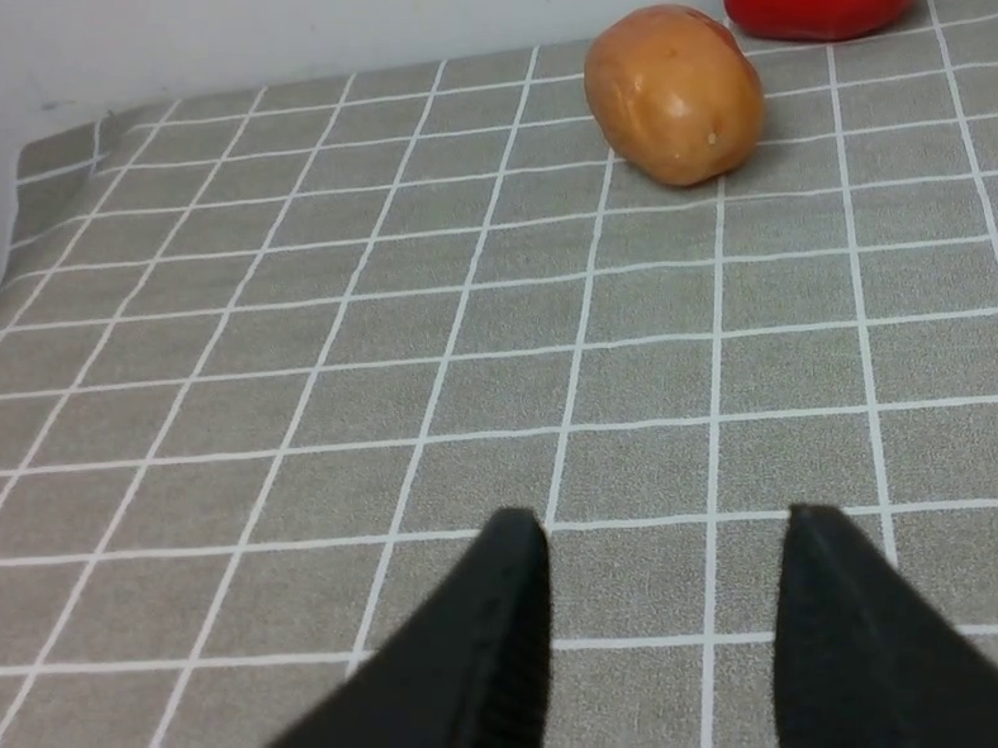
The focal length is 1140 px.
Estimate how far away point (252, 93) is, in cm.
57.3
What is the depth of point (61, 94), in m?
0.594
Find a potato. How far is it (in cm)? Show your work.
Position in the image: (669, 75)
Edge pixels: (622, 18), (726, 172)
Size in pixels = sqrt((726 - 622)**2 + (172 - 18)**2) = 186 px
True size ~ 7.1 cm
Depth = focal length * true size / size in pixels = 1140 * 7.1 / 186 = 43.5 cm
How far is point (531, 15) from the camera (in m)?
0.554
